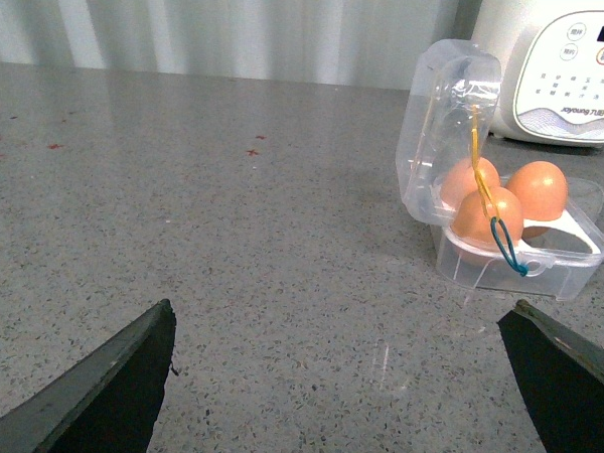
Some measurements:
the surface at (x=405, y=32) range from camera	682 mm
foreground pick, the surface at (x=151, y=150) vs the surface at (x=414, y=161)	The surface at (x=414, y=161)
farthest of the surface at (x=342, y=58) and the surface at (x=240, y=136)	The surface at (x=342, y=58)
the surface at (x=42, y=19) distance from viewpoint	701 mm
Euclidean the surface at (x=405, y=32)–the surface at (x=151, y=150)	490 mm
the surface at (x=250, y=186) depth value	367 mm
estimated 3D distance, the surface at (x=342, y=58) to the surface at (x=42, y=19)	530 mm
